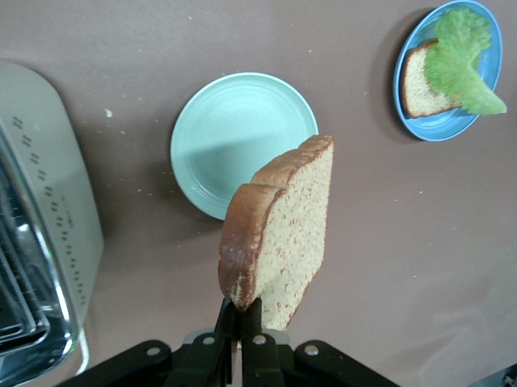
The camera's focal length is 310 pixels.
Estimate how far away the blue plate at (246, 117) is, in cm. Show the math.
True size ≈ 18.7 cm
Edge pixels: (178, 184), (287, 85)
Size in pixels = √((287 − 178)² + (184 − 85)²) = 147 px
Depth = focal length × true size / size in pixels = 310 × 18.7 / 147 = 39.4 cm
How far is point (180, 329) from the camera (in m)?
0.50
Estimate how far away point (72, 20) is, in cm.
32.2
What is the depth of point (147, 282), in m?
0.46
